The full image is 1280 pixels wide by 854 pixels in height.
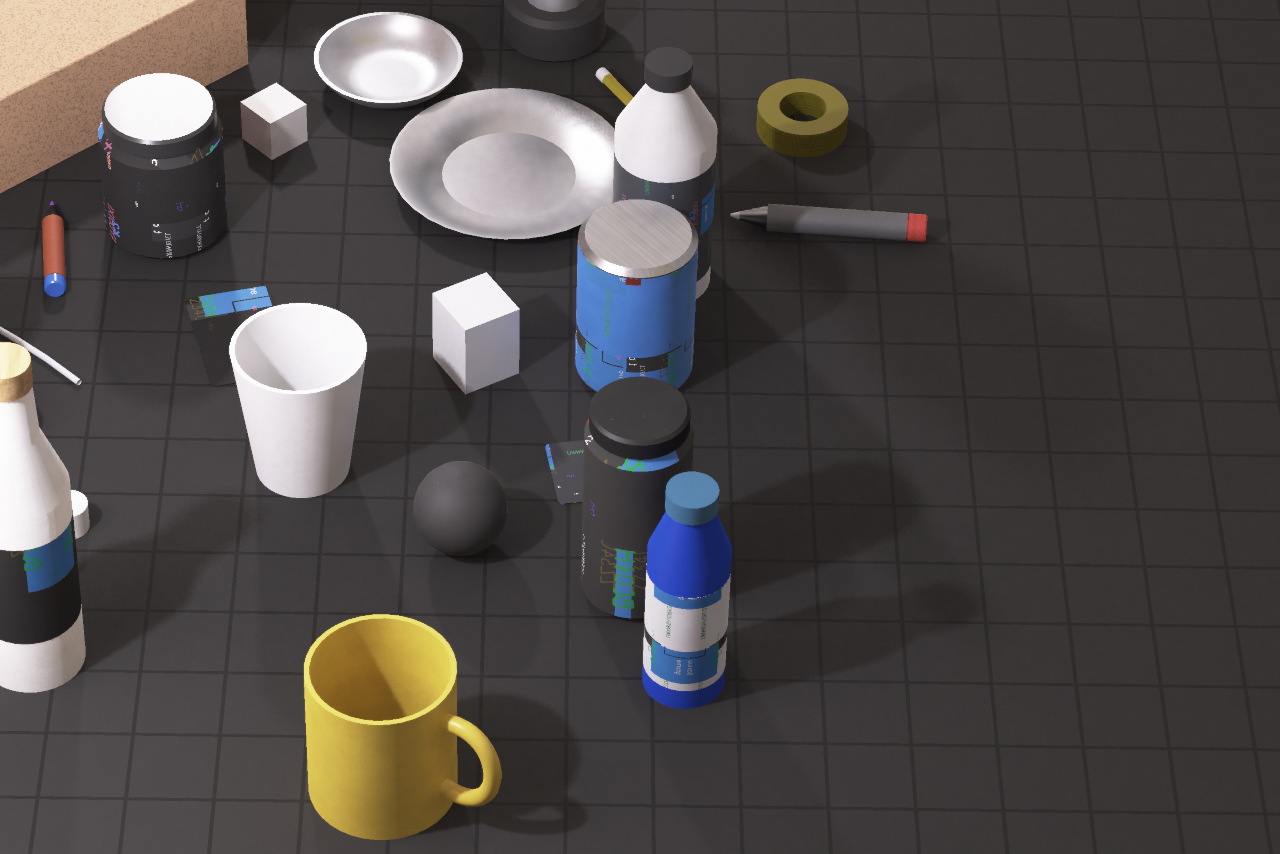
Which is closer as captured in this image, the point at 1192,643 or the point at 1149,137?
the point at 1192,643

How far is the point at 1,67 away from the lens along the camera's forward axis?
269.7 cm

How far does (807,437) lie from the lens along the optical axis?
256.8 centimetres

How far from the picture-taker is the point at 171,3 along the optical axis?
9.028 feet

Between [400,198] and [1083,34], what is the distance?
1.657ft

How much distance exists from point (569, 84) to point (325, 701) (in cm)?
63.8

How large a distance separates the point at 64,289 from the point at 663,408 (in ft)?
1.56

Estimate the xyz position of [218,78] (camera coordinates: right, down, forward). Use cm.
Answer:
(-28.7, -23.7, 281.3)

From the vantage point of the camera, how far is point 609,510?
93.93 inches

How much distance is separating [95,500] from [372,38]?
47.4 centimetres

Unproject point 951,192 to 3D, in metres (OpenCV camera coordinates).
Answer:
(0.207, -0.156, 2.747)

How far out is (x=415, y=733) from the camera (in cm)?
226.4

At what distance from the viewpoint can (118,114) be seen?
2626 millimetres

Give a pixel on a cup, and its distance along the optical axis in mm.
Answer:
[299,394], 2442 mm

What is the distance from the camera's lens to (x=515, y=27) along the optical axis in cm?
282.8

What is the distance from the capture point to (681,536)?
7.592 ft

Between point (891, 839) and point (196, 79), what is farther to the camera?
point (196, 79)

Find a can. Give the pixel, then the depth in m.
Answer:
[635, 294], 2.521 m
